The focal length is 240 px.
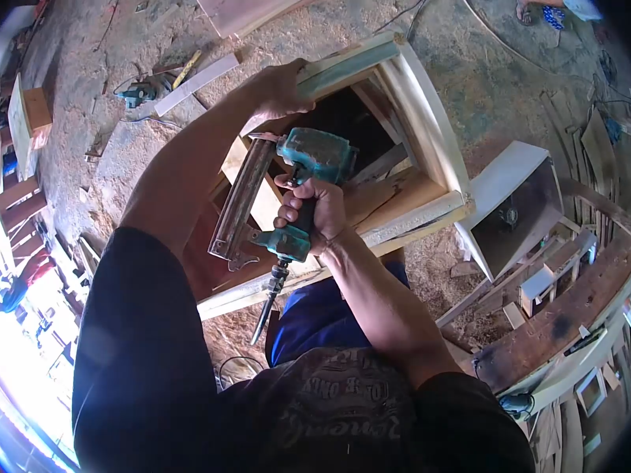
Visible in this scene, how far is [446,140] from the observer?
321mm

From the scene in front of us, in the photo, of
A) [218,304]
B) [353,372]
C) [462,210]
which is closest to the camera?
[353,372]

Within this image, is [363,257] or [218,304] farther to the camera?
[218,304]

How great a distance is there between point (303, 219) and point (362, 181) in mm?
450

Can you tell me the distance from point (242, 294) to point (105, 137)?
1.70 m

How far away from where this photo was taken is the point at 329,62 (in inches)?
11.49

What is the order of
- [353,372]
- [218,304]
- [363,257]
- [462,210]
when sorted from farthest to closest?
[218,304] → [462,210] → [363,257] → [353,372]

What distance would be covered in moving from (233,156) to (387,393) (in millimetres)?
415

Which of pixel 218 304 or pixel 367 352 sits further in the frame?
pixel 218 304

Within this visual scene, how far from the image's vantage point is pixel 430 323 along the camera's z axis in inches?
11.52

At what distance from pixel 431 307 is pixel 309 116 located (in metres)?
1.31

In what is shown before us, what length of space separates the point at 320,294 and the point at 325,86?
0.48 meters

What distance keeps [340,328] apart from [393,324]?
0.24 meters

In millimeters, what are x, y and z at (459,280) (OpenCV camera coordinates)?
(854, 254, 1225)

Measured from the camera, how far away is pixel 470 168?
98.8 centimetres

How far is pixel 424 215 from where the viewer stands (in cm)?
39.1

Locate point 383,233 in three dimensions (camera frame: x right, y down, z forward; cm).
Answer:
(12.0, -0.5, 41.3)

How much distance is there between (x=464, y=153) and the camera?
962 mm

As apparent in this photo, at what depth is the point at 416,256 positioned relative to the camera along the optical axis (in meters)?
1.22

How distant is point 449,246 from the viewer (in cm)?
115.1

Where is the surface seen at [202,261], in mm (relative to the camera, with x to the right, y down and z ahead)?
(-322, 72, 637)

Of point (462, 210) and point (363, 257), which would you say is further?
point (462, 210)

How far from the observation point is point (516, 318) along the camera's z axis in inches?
29.82
